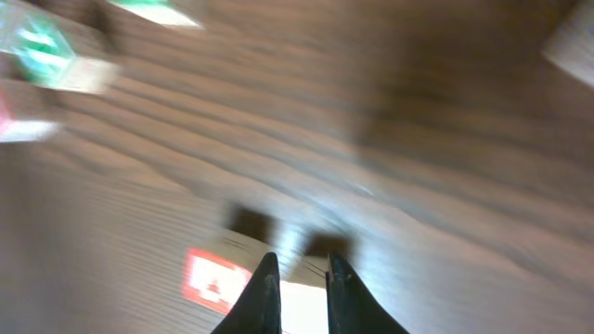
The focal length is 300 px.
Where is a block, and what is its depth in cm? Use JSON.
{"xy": [28, 122], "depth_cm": 18.7}
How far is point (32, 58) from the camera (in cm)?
16.3
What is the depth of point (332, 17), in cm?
14.5
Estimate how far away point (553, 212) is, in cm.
13.0
